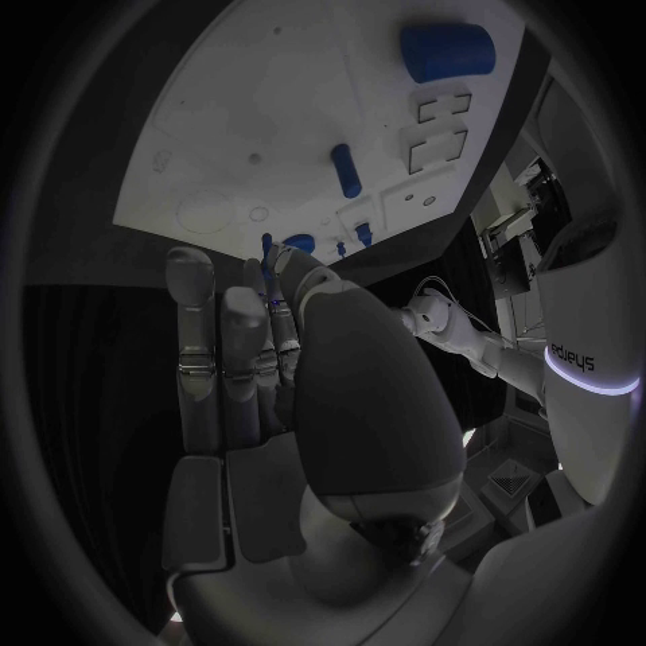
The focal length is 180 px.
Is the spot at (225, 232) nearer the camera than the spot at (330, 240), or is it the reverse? The spot at (225, 232)
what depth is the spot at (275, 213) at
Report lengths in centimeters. 19.9 centimetres
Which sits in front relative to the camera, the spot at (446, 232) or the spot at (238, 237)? The spot at (238, 237)
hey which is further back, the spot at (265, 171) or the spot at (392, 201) The spot at (392, 201)
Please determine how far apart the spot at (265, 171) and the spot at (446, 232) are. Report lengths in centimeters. 49.1 centimetres
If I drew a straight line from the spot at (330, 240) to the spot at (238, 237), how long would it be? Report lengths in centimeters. 15.6 centimetres
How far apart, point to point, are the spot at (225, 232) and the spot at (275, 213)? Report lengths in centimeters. 6.6 centimetres
